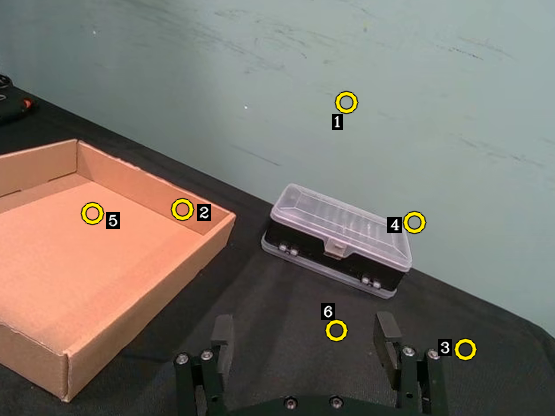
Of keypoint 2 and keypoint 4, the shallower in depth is keypoint 2.
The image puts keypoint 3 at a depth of 34.6 centimetres.
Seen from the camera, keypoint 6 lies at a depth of 31.4 centimetres.
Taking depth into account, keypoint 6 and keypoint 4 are 44.5 centimetres apart.
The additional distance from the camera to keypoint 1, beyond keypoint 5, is 31.2 centimetres.
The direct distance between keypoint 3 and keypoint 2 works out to 32.1 centimetres.
